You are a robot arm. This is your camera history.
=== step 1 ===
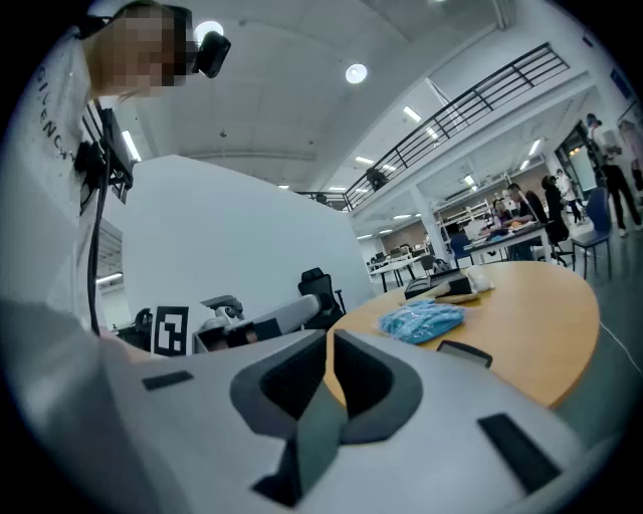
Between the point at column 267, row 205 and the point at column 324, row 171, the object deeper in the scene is the point at column 324, row 171.
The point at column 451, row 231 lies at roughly 325 cm from the camera.
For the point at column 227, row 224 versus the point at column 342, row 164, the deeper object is the point at column 342, row 164.
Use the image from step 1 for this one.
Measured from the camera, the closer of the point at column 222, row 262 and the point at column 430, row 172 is the point at column 222, row 262.
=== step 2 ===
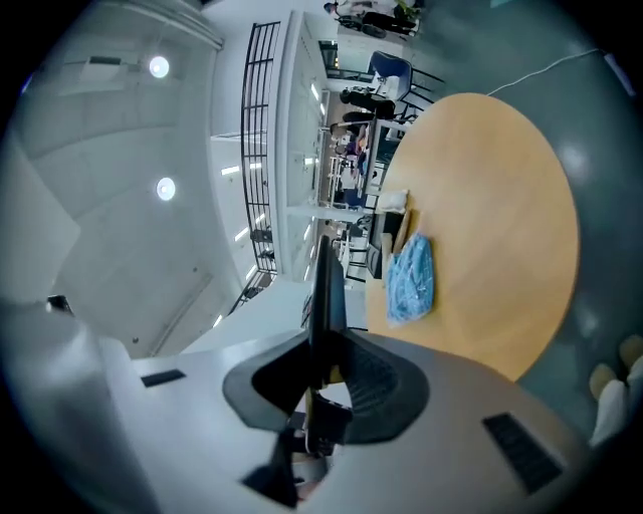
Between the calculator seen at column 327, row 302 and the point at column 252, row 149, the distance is 466 cm.
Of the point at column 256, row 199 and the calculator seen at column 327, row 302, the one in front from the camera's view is the calculator seen at column 327, row 302.
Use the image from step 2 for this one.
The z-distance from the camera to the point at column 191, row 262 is 357 cm.
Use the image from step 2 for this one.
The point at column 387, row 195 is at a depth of 55 cm.
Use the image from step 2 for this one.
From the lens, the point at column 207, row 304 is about 417 cm away.
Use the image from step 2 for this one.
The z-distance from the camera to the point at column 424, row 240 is 33 cm.
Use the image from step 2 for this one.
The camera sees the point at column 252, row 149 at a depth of 328 cm.
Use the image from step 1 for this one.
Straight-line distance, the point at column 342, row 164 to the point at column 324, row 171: 77 cm.
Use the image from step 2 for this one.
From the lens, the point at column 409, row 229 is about 45 cm away.
